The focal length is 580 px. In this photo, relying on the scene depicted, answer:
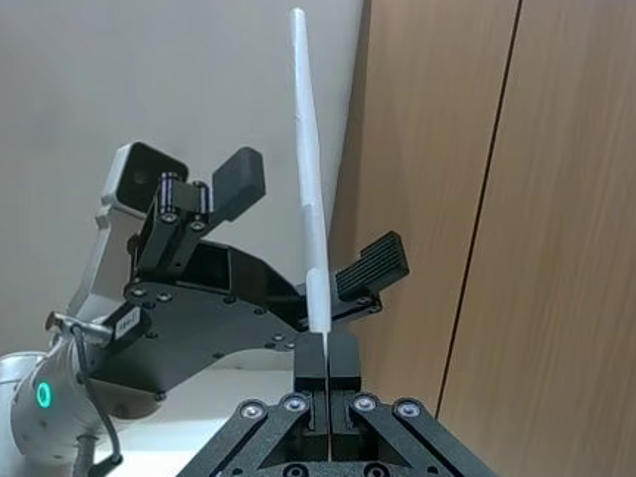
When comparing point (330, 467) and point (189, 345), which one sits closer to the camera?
point (330, 467)

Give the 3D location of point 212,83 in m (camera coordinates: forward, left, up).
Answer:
(0.807, 0.147, 0.216)

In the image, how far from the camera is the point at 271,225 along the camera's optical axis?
2.914ft

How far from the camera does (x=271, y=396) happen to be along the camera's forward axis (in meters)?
0.850

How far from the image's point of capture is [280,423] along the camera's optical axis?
0.471ft

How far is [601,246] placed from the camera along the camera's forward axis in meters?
0.453

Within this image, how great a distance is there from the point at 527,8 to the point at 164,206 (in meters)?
0.467

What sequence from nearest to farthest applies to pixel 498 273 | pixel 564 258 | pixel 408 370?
1. pixel 564 258
2. pixel 498 273
3. pixel 408 370

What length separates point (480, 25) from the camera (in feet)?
1.954

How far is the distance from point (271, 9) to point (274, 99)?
12.0cm

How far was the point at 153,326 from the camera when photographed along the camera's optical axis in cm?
24.9

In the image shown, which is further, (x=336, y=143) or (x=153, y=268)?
(x=336, y=143)

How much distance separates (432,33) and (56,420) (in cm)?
57.4

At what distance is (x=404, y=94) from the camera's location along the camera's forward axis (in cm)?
73.5

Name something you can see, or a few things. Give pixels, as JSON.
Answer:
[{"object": "straw", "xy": [306, 165]}]

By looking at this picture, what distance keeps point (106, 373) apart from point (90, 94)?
57.8 cm

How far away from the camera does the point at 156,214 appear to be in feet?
0.665

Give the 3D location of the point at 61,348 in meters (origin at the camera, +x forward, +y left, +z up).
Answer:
(0.299, 0.137, -0.059)
